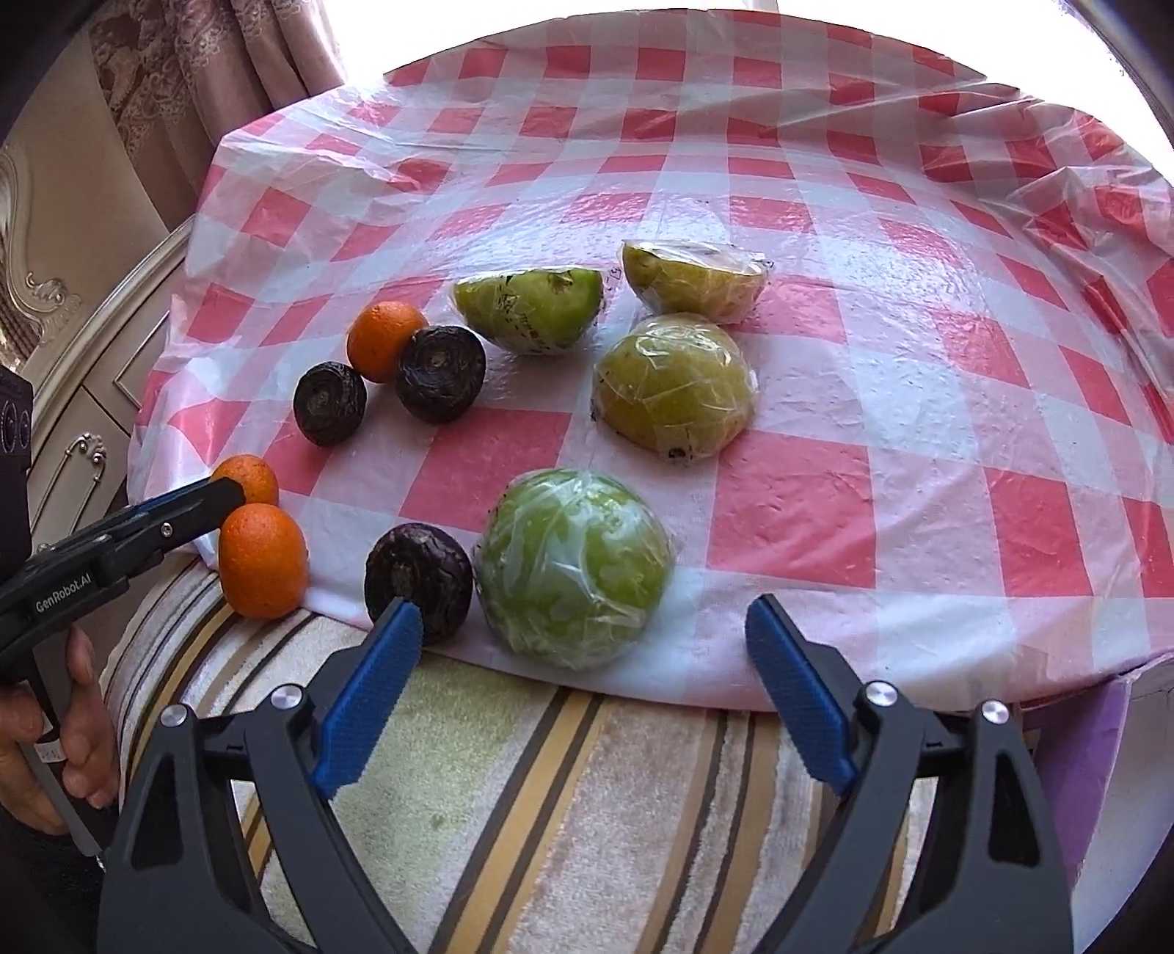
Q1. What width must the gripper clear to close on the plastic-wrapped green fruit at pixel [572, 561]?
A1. 0.050 m

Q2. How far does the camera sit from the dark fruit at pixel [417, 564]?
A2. 0.121 m

